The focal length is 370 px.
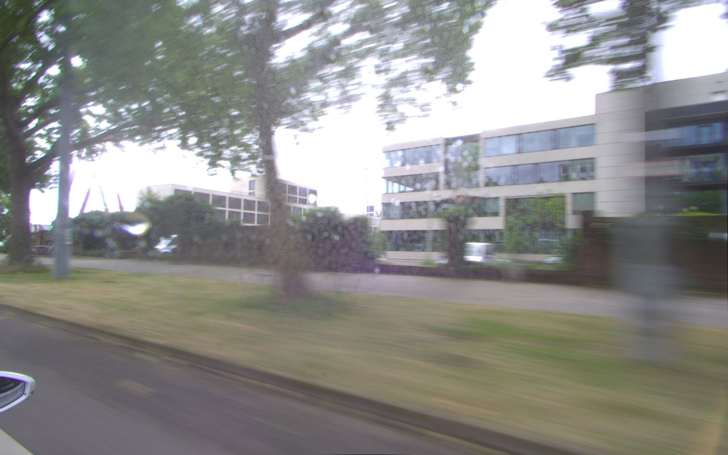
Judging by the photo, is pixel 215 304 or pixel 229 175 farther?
pixel 229 175

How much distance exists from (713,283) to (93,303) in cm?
1663

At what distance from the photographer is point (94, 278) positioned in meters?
13.7

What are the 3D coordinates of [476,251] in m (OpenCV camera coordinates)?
(4.56, 0.68, 15.14)

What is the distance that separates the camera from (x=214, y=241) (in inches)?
916

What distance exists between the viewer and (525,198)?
152 feet

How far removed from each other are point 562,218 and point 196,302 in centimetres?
4513

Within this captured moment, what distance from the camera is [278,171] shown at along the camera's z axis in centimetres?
798

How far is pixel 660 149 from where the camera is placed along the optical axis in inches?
184

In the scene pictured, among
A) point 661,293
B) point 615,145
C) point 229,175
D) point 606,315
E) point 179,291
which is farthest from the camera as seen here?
point 615,145

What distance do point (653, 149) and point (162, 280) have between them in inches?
557

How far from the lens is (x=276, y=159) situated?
26.3 ft

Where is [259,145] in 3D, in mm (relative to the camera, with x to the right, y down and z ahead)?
(-2261, -1839, 7992)

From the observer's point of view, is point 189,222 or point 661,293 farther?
point 189,222

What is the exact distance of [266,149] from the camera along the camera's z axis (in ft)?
26.2

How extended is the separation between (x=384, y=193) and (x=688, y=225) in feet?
148

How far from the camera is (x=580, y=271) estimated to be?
12762 millimetres

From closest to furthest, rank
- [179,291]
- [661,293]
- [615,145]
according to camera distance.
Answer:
[661,293] → [179,291] → [615,145]

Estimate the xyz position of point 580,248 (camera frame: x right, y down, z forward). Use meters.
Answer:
(7.42, 0.45, 12.80)

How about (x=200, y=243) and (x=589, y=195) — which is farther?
(x=589, y=195)

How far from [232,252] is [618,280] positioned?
1919 centimetres

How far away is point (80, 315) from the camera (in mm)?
6565

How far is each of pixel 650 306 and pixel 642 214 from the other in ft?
3.66
